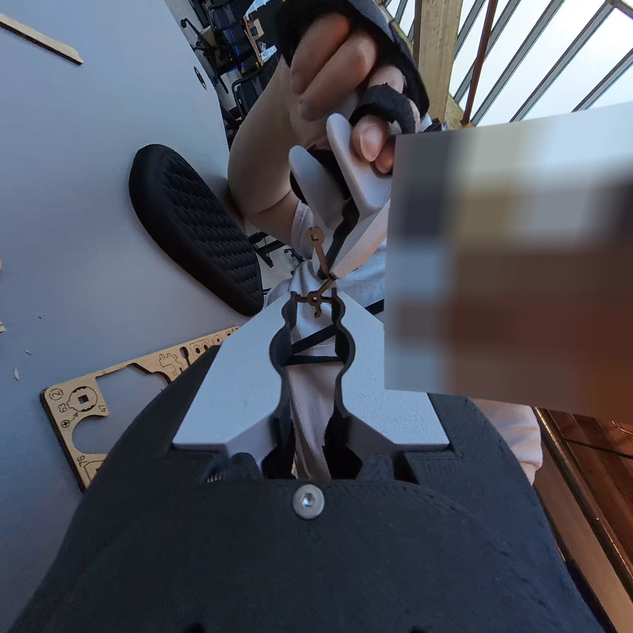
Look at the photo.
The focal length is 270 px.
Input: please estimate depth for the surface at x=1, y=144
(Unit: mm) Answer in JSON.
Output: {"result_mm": 126}
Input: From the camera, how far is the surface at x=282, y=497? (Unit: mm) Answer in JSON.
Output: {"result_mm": 51}
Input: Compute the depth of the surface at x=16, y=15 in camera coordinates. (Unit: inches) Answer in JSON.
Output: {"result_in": 6.3}
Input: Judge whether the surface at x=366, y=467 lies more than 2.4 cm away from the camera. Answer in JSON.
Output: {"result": true}
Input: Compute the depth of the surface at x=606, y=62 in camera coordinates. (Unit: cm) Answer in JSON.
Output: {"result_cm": 350.0}
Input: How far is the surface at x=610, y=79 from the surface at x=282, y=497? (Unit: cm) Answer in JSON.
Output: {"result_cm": 612.0}
